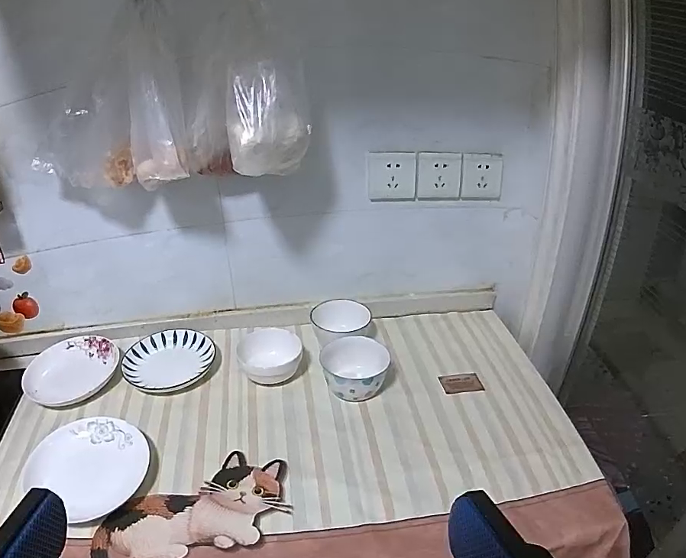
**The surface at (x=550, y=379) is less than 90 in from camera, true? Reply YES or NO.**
YES

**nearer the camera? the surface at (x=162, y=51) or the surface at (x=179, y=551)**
The surface at (x=179, y=551)

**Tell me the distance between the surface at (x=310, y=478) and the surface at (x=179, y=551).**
8.0 in

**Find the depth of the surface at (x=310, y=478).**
23.8 in

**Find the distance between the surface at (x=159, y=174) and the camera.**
25.2 in

